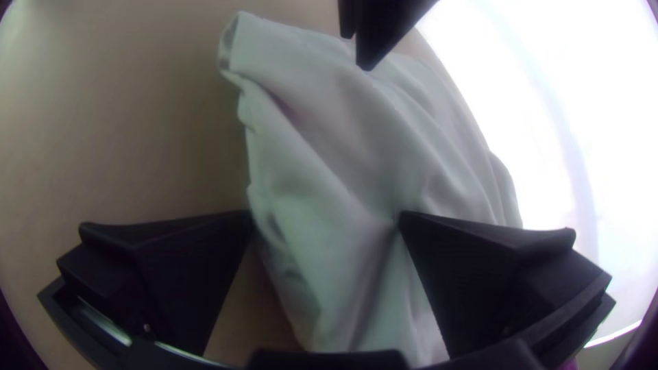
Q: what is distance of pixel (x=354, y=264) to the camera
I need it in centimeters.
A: 9.9 centimeters
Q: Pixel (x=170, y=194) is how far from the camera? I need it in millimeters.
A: 91 millimeters
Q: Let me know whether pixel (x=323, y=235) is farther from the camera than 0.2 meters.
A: no
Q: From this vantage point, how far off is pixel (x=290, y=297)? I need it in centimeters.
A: 9.2 centimeters
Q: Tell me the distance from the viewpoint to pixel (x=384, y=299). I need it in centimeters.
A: 10.2 centimeters
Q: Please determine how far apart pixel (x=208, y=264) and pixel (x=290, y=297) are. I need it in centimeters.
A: 4.5 centimeters
